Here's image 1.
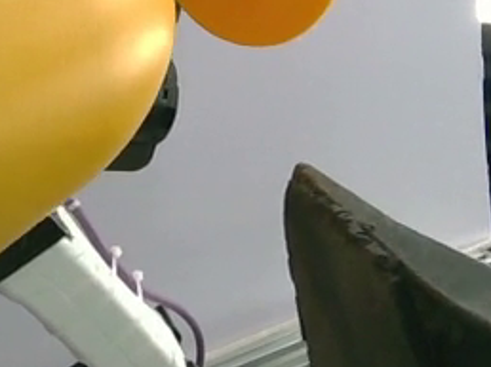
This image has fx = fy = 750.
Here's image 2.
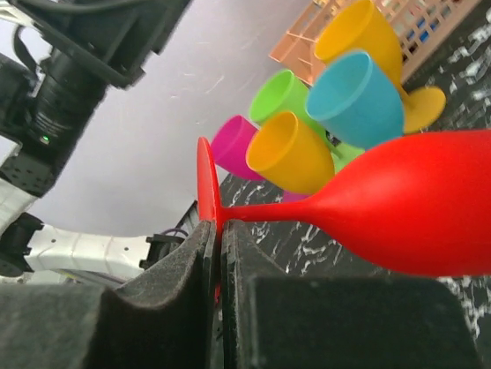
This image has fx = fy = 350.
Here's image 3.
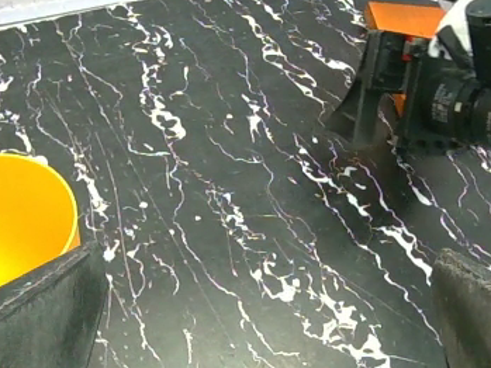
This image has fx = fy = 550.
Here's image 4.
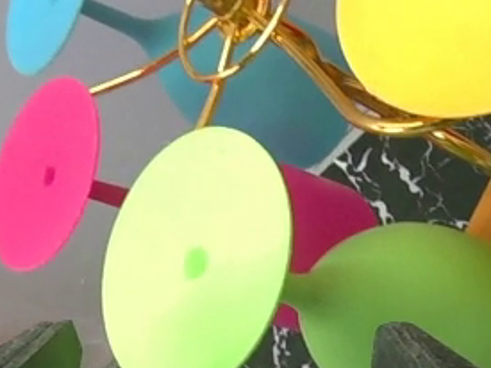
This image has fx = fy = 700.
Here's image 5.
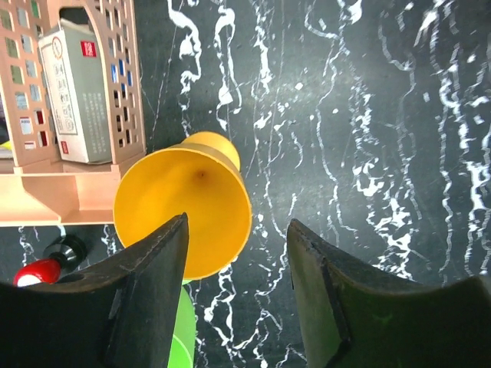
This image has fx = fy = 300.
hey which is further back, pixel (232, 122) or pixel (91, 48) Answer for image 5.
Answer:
Pixel (232, 122)
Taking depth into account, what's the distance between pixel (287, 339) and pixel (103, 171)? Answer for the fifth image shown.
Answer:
12.6 inches
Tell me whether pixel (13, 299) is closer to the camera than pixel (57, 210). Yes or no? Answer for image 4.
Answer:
No
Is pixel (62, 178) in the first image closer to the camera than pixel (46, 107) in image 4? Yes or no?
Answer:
Yes
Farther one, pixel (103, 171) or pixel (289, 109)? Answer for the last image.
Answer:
Pixel (289, 109)
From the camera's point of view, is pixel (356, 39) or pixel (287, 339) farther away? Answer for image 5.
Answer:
Pixel (287, 339)
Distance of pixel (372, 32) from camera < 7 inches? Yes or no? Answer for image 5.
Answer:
No
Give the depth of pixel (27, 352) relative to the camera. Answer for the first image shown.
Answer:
32.9 inches
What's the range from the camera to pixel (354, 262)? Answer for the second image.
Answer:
17.0 inches
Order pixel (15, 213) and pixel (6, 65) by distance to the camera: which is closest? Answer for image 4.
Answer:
Pixel (15, 213)
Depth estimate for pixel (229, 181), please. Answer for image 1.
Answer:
34.4 inches
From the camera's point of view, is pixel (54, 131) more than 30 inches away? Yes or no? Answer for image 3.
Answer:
No
